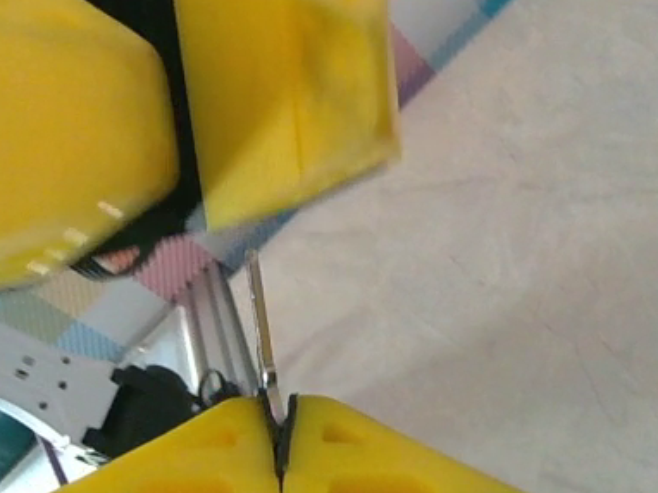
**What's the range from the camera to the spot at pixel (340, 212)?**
~71.1 centimetres

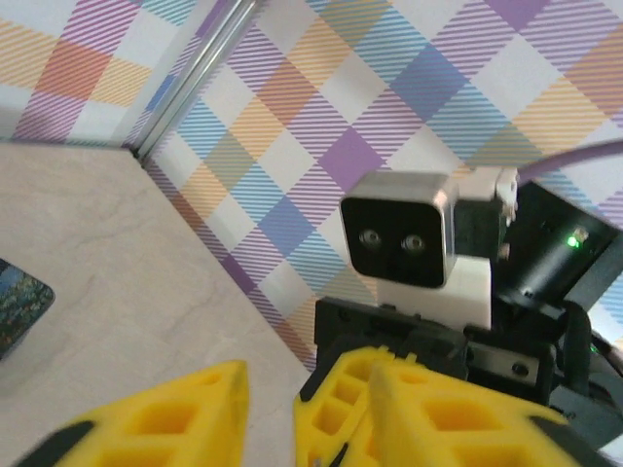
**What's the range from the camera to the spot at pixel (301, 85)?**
~68.6 centimetres

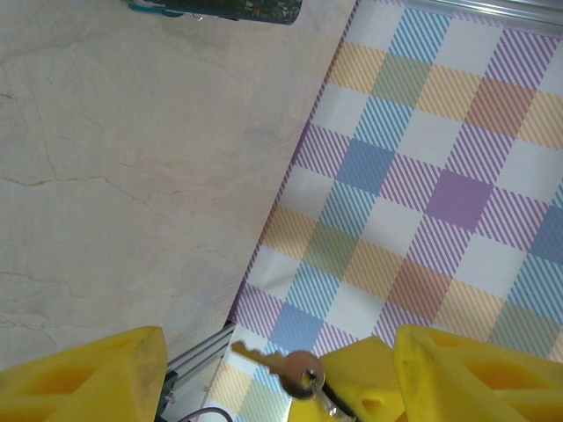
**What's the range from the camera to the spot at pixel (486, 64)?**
~60.8 centimetres

